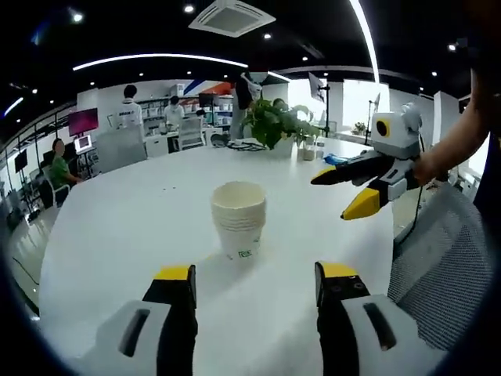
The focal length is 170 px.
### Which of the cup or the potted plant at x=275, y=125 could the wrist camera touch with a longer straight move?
the potted plant

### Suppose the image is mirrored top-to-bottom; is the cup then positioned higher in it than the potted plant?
yes

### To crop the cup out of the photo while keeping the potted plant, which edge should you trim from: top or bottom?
bottom

